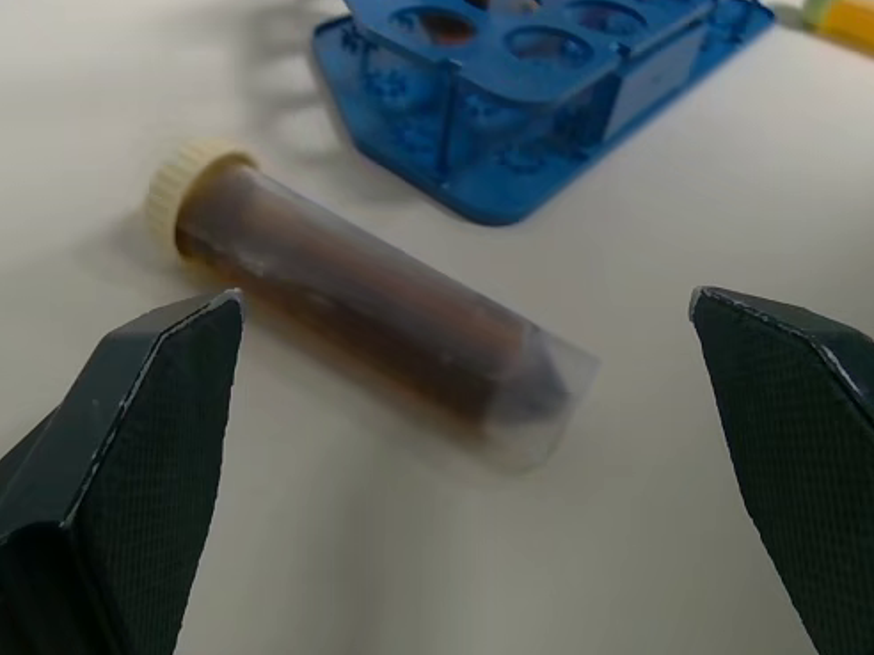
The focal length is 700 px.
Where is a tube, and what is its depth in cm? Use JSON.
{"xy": [459, 355], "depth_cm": 15.7}
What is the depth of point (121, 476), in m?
0.063
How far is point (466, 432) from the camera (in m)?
0.166
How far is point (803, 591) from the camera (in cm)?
7.4
